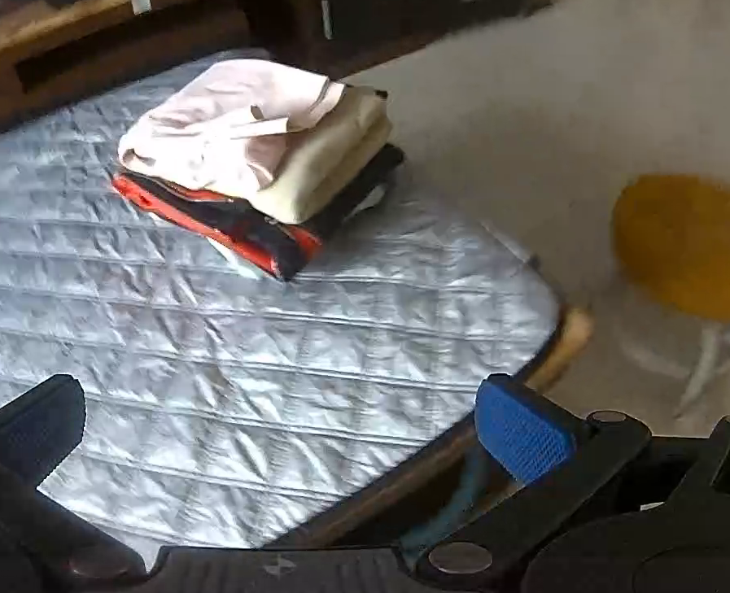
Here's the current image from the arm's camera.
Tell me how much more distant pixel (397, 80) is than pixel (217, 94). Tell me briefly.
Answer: Close to 107.8 cm.
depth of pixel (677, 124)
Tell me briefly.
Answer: About 148.2 cm from the camera.
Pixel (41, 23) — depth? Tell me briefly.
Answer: Somewhere near 103.2 cm.
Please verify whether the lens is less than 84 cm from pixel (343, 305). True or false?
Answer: true
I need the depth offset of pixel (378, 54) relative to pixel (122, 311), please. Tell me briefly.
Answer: 109.4 cm behind.
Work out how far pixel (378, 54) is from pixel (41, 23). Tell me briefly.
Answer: It comes to 91.6 cm.
